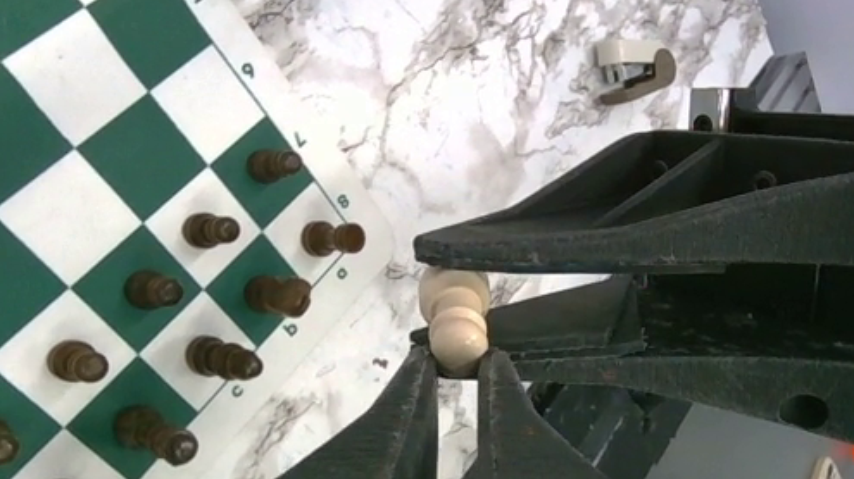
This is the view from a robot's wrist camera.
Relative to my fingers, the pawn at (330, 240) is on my left.
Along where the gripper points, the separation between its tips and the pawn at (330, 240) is fifteen centimetres.
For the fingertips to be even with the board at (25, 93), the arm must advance fourteen centimetres.
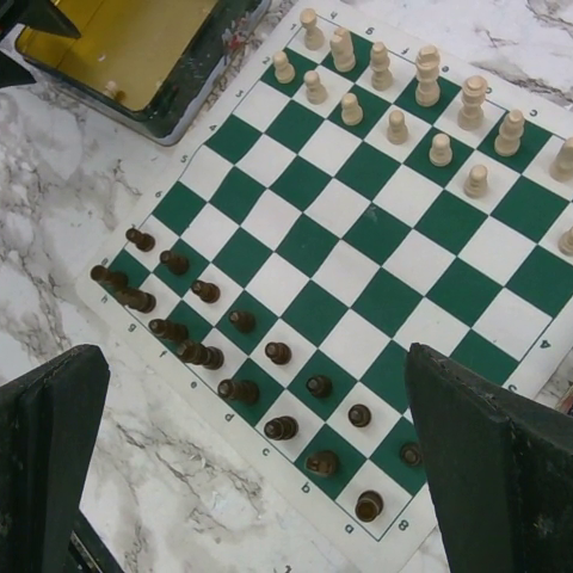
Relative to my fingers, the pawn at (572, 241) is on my right.
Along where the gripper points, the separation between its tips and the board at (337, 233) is twenty centimetres.
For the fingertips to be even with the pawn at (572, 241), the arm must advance fifteen centimetres.
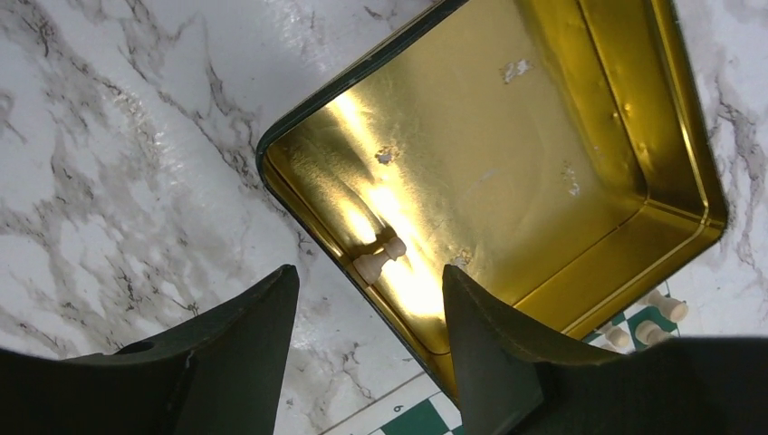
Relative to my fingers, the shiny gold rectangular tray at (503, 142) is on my right.
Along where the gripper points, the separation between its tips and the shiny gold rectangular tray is eight centimetres.
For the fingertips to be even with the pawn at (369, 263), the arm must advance three centimetres.
